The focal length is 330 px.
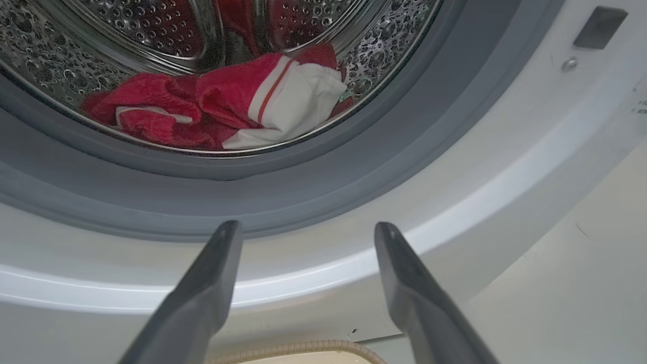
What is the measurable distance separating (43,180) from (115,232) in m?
0.051

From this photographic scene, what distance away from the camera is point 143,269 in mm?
229

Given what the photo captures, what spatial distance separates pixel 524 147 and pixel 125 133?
0.276 m

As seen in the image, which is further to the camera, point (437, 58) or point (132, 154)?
point (132, 154)

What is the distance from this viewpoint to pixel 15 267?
19.3 cm

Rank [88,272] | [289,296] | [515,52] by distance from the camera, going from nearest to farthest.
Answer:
[515,52], [88,272], [289,296]

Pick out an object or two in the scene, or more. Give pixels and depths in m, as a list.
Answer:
- grey gasket [220, 195]: 0.238 m

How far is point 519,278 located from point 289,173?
0.582 m

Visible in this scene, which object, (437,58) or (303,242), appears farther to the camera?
(303,242)

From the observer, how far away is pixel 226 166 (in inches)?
9.86

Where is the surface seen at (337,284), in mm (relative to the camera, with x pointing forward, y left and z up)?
(283, -12, -87)

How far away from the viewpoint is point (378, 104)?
215 millimetres

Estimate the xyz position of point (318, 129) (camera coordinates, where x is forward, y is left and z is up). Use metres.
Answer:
(0.249, 0.003, 0.039)

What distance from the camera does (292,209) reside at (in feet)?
0.735

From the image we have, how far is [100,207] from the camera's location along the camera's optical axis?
202mm

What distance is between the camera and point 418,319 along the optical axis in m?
0.069

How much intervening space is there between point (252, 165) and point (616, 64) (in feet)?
0.756

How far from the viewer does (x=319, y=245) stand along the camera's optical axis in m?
0.263
